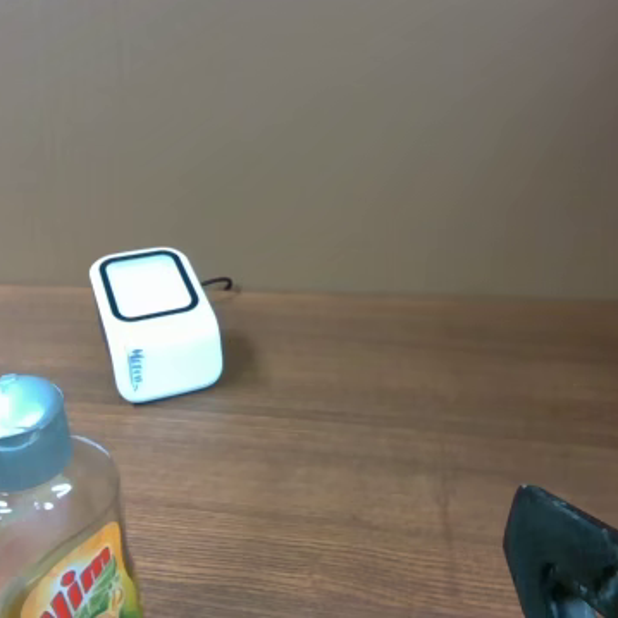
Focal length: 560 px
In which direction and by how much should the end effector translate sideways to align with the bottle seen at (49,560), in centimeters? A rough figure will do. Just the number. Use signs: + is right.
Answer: -6
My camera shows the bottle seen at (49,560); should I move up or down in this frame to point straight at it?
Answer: down
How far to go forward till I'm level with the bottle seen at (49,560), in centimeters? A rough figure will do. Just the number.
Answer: 6
